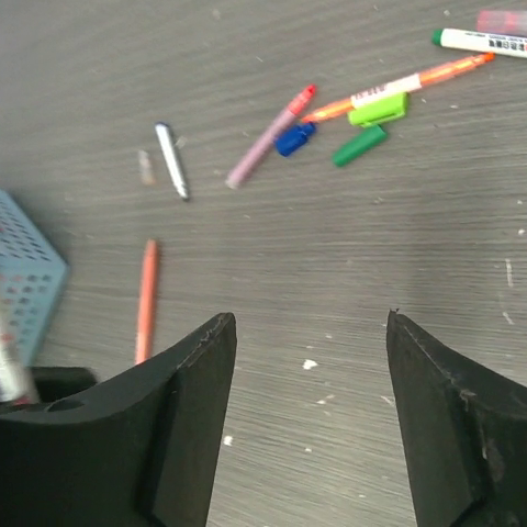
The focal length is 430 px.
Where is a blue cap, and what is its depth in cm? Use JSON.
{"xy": [299, 134], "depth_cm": 32.2}
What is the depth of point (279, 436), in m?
0.333
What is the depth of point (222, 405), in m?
0.128
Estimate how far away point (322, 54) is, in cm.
32.8
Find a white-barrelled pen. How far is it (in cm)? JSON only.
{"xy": [164, 134], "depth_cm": 40.7}
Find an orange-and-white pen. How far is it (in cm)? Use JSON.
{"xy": [445, 71], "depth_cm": 27.2}
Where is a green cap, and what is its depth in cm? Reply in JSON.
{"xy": [371, 136], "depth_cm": 29.3}
